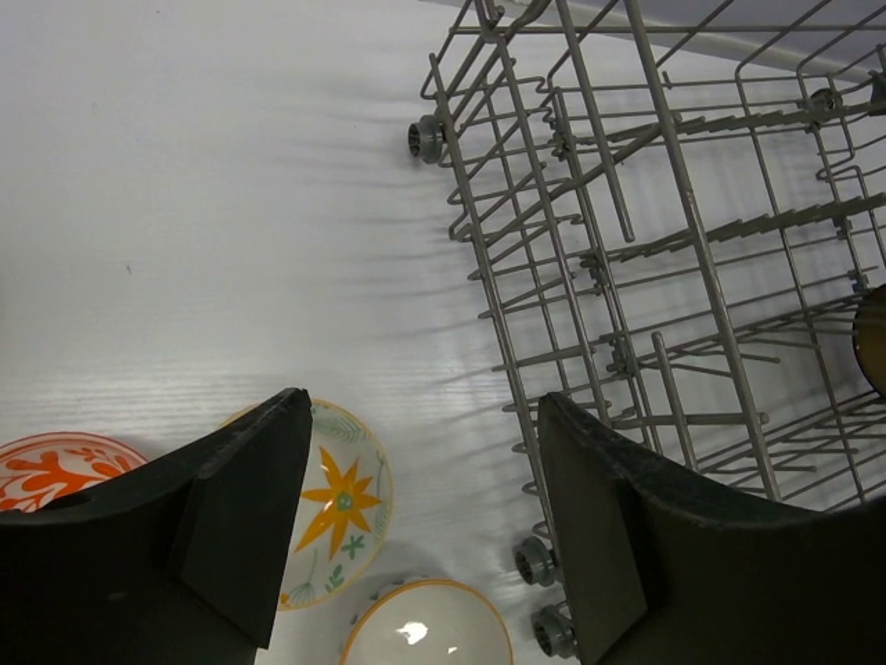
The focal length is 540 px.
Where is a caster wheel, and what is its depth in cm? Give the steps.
Position in the image: (425, 132)
Edges: (423, 117), (429, 162)
Apparent size = √((429 − 423)² + (162 − 117)²) = 45 px
Actual size ≈ 3.4 cm
Depth = focal length × actual size / apparent size = 540 × 3.4 / 45 = 40.8 cm
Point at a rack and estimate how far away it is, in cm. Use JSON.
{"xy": [690, 317], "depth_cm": 48.6}
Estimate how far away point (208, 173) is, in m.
0.380
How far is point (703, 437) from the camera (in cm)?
47.6
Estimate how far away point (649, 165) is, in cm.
51.3
